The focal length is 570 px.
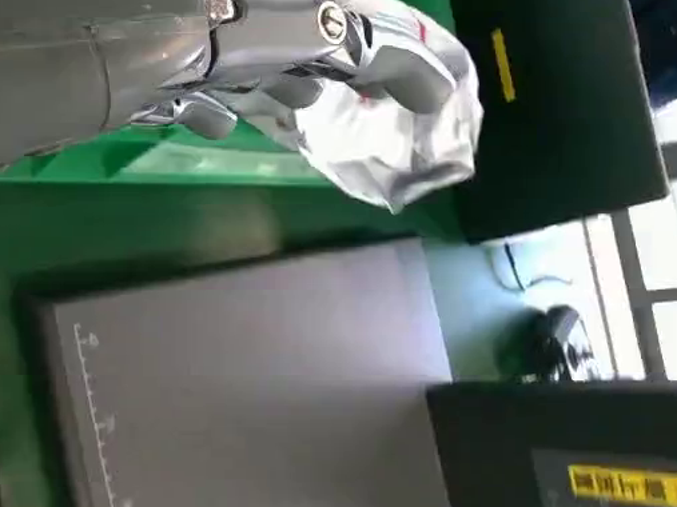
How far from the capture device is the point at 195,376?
0.350 m

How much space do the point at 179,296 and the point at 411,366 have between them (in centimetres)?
22.9

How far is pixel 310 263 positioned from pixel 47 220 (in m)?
0.188

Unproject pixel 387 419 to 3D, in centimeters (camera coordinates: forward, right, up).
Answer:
(46.1, 3.9, -13.4)

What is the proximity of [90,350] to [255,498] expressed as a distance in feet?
0.470

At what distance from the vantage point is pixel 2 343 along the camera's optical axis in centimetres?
29.4

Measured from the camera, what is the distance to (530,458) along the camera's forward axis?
440 mm

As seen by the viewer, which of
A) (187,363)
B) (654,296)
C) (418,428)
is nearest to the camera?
(187,363)

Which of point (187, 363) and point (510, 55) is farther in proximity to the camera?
point (510, 55)

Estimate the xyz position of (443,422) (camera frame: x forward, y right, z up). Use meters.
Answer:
(0.492, 0.089, -0.144)

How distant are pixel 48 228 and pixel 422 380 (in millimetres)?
326

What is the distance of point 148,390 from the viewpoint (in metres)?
0.326

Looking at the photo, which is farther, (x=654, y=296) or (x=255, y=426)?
(x=654, y=296)

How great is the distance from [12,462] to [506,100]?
1.719 feet

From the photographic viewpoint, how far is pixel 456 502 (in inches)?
19.15

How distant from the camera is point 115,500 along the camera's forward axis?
300 millimetres

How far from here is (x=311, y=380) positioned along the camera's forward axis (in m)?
0.415

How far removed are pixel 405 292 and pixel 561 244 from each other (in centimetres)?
40.5

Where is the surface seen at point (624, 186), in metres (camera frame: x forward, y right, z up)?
(0.517, 0.252, 0.060)

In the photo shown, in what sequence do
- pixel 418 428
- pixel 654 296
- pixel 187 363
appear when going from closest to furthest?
pixel 187 363
pixel 418 428
pixel 654 296

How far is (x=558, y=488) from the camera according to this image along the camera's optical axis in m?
0.426

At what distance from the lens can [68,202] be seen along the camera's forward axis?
0.335 metres

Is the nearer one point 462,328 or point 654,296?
point 462,328
